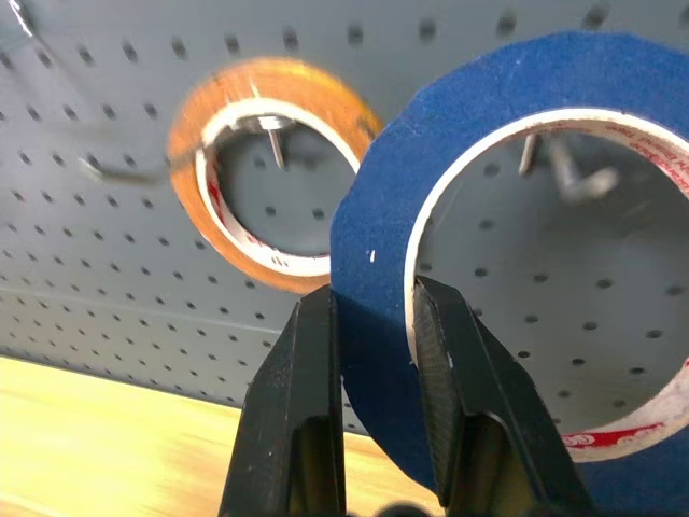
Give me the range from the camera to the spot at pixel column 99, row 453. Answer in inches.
around 12.1 in
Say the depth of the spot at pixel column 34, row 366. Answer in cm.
around 39.0 cm
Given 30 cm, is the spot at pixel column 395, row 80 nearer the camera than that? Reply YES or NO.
YES
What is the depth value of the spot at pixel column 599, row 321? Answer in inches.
around 7.3 in
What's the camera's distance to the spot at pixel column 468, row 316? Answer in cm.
around 8.1 cm
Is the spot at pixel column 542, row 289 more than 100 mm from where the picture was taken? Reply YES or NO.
YES
